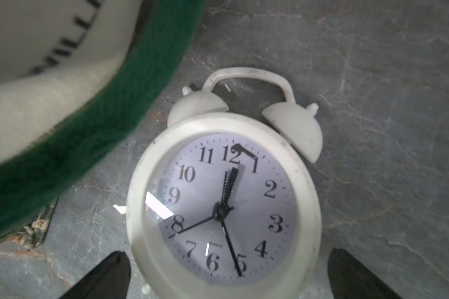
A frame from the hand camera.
In a NumPy image array indexed as img[row, col] with row 0 at the top, is the row index of the alarm clock smaller than that of the thin white carrying handle?
no
Trimming the picture strip by strip from its bottom, does the thin white carrying handle survive longer than the alarm clock?
yes
